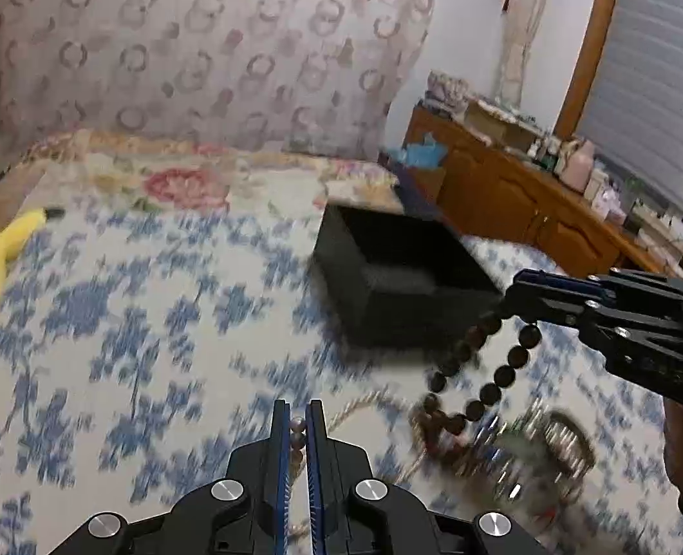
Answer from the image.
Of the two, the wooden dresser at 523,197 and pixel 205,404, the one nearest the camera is pixel 205,404.
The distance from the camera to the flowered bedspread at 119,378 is 20.4 cm.
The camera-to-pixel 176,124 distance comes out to 182.1 cm.
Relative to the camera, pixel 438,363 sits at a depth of 30.0 cm.
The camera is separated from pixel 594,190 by 147.7 cm.
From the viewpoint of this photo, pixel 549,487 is 22.2 cm away.
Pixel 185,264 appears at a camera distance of 31.0 cm.
